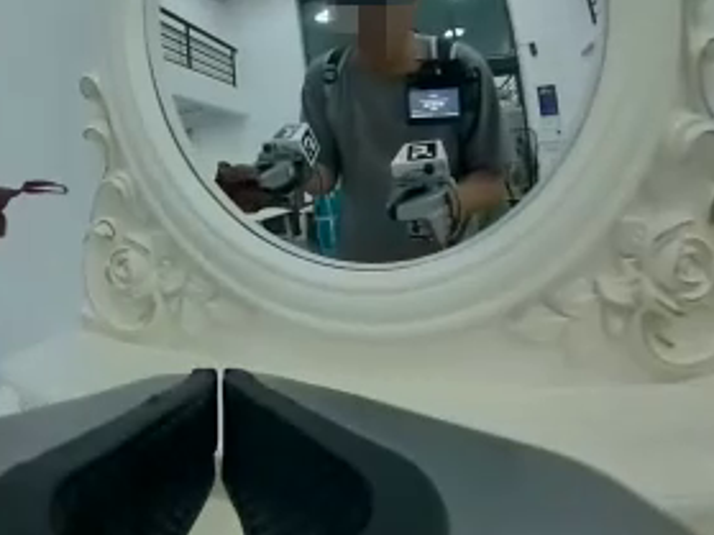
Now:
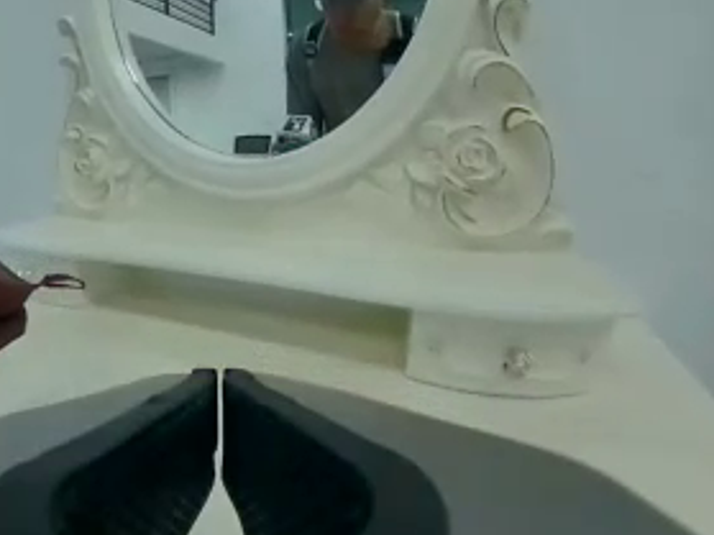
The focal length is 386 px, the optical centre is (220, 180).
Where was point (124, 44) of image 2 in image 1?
[167, 107]
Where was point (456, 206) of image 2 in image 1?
[656, 329]
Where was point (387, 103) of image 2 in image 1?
[569, 195]
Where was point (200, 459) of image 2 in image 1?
on the gripper
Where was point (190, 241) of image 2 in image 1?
hidden
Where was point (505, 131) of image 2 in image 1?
[713, 222]
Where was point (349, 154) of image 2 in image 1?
[519, 272]
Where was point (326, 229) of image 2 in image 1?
[480, 372]
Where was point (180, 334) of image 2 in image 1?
hidden
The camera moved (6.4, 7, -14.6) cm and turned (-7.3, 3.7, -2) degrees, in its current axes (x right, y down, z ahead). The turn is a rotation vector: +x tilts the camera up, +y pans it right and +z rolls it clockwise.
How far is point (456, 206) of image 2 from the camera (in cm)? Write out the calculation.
Match in image 1: (656, 329)
Lens distortion: too large to triangulate
Depth by eye ≈ 35.9 cm
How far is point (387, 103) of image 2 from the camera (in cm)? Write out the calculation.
Match in image 1: (569, 195)
Lens distortion: too large to triangulate
Depth by eye ≈ 38.0 cm
